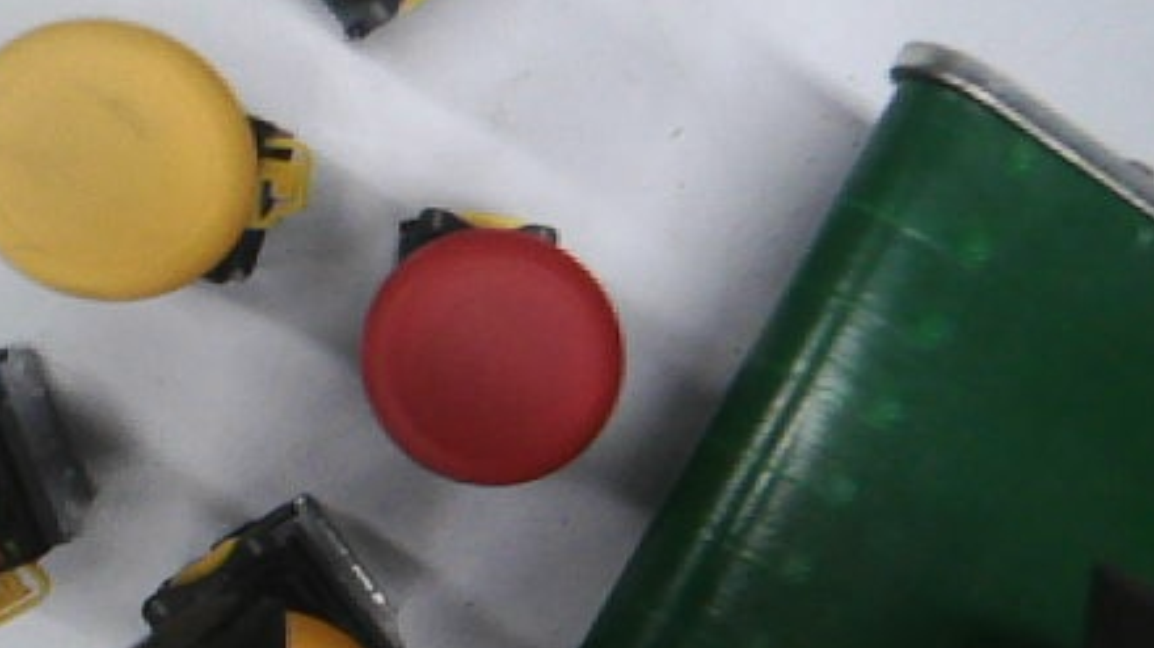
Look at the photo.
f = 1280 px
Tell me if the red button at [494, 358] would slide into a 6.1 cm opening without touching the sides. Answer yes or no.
Yes.
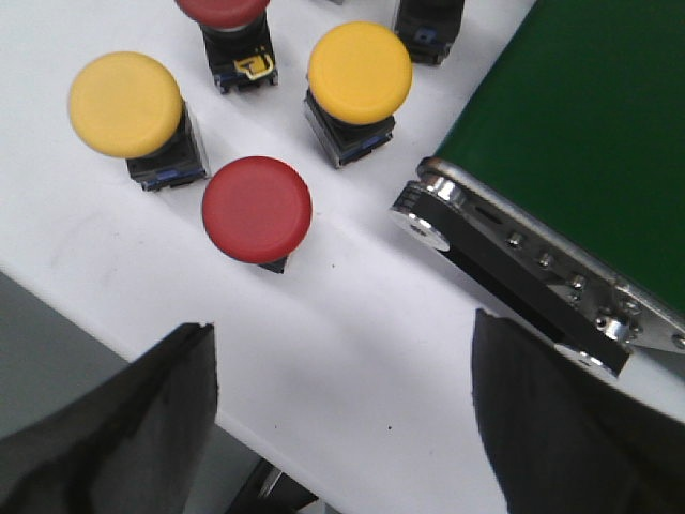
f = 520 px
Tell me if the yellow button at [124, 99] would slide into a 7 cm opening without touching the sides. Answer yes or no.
Yes.
